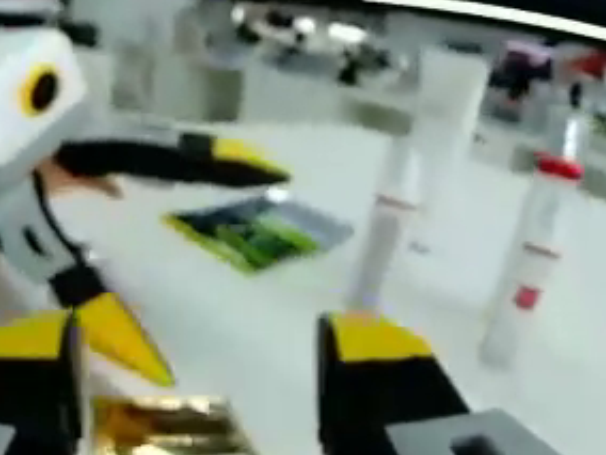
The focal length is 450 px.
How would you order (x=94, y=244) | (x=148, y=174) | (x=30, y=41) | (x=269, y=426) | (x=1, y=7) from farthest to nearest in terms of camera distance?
(x=1, y=7), (x=94, y=244), (x=148, y=174), (x=269, y=426), (x=30, y=41)

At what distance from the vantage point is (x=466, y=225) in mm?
582

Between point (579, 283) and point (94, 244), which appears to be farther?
point (579, 283)

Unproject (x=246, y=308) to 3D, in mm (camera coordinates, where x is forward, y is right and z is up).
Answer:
(304, -36, -55)

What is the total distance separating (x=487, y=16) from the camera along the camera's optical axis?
171.20 inches

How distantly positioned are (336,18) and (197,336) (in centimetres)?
512.8

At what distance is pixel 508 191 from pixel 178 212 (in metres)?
0.680

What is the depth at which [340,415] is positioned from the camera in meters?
0.081

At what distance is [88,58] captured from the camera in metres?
2.048

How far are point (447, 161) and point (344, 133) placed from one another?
786 millimetres

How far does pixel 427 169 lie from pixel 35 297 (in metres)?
0.294

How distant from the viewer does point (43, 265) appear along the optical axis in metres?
0.186

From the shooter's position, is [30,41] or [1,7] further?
[1,7]

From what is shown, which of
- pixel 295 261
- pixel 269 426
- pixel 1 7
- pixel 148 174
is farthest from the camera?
pixel 1 7

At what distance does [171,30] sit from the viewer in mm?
4042

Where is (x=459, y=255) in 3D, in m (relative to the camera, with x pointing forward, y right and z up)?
(0.480, 0.173, -0.037)

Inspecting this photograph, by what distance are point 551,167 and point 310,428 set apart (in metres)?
0.232

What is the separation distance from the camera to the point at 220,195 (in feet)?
1.633

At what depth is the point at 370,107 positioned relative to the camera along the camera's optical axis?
2984 millimetres

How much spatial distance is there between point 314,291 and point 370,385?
0.261 metres

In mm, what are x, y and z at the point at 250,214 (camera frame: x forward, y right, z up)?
(458, -53, 13)

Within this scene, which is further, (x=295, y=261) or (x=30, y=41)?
(x=295, y=261)

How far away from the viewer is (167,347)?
0.805 ft
